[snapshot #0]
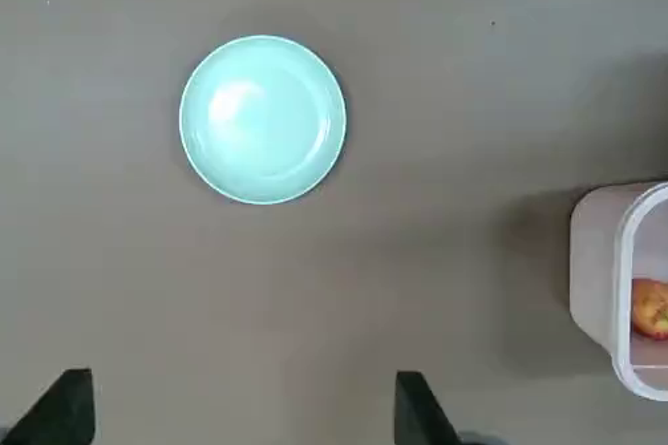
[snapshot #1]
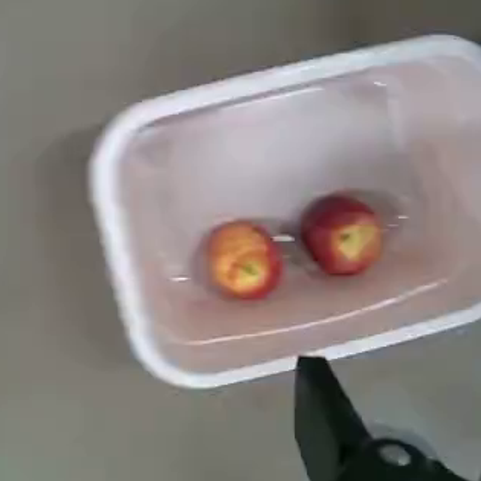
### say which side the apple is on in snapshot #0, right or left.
right

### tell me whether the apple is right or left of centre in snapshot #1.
right

